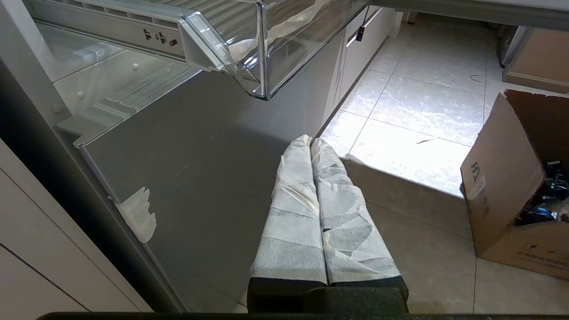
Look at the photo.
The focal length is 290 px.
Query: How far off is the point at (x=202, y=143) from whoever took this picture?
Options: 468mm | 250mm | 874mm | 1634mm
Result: 468mm
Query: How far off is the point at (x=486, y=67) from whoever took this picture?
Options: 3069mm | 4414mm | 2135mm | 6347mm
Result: 2135mm
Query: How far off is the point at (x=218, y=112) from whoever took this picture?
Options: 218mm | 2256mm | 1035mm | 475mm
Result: 475mm
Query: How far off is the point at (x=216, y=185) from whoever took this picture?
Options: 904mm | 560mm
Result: 560mm
